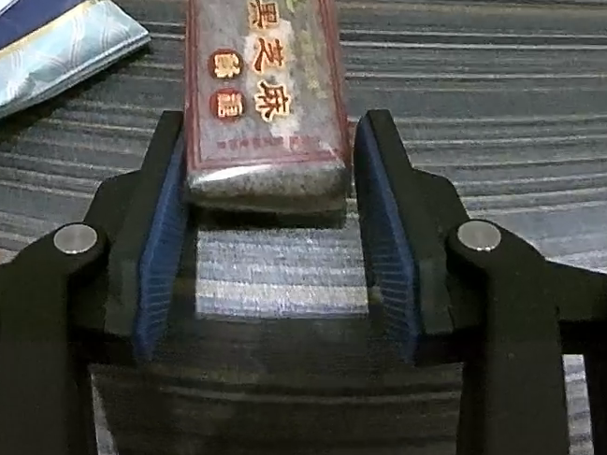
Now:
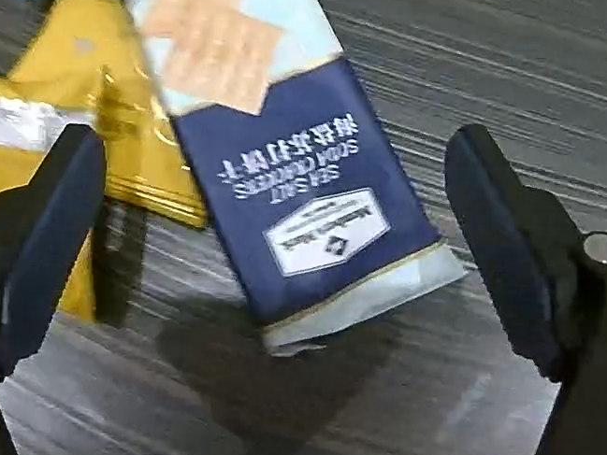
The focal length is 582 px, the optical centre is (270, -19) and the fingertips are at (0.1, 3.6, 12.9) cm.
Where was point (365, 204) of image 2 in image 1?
out of view
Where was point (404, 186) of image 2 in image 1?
out of view
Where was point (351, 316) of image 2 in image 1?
[11, 86]
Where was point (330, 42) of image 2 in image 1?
out of view
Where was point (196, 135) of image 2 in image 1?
out of view
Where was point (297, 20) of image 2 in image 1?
out of view
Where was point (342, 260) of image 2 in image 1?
out of view
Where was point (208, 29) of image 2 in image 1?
out of view
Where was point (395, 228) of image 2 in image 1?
out of view
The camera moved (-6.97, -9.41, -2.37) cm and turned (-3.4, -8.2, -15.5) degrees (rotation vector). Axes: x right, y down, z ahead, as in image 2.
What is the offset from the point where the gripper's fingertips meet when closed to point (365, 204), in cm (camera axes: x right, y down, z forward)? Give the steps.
Same point in image 1: out of view, so can't triangulate
Estimated depth ≈ 17.0 cm
Right of the camera ≈ 2.9 cm
Down from the camera ≈ 7.0 cm
From the fingertips = (right, down, depth) − fingertips = (2.9, 7.0, 17.0) − (0.1, 3.6, 12.9) = (2.8, 3.4, 4.1) cm
Would the fingertips close on that exact spot? no
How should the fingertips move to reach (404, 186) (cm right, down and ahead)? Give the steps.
Same point in image 1: out of view, so can't triangulate
Estimated depth ≈ 17.4 cm
Right of the camera ≈ 4.3 cm
Down from the camera ≈ 6.5 cm
From the fingertips = (right, down, depth) − fingertips = (4.3, 6.5, 17.4) − (0.1, 3.6, 12.9) = (4.2, 2.9, 4.5) cm
Would the fingertips close on that exact spot? no
